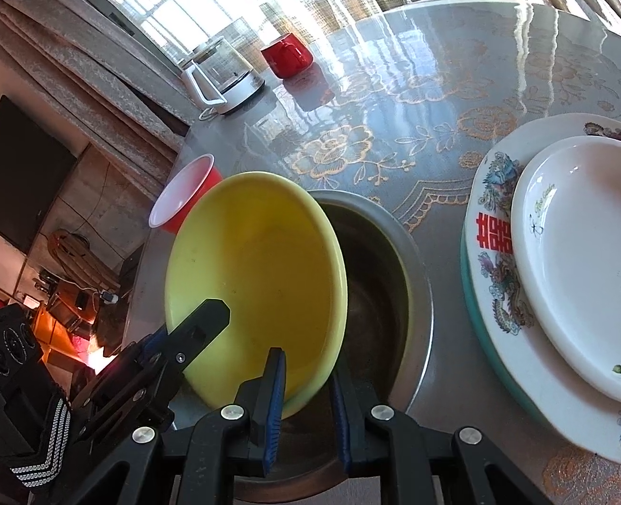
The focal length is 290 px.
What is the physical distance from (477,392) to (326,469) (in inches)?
3.33

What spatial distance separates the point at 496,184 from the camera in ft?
0.43

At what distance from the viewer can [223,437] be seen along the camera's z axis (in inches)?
2.45

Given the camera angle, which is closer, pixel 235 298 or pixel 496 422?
pixel 496 422

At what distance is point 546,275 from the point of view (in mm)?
107

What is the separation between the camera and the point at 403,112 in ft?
0.89

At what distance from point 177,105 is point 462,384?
1121 millimetres

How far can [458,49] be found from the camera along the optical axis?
302 mm

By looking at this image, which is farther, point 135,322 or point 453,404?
point 135,322

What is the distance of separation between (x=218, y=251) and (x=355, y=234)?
0.08m

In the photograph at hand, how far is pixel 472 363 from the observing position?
0.12 metres

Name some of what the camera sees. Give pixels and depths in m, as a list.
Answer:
- steel basin (407, 279): 0.114 m
- tilted yellow bowl (260, 279): 0.155 m

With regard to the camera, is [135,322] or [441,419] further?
[135,322]

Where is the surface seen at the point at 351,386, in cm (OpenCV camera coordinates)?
(1.4, 4.4, 8.9)

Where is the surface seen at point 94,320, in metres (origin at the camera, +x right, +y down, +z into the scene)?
(-1.453, 0.426, 1.531)

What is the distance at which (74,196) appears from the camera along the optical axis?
1.17 meters

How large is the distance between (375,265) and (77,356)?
9.276 ft

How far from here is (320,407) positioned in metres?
0.15
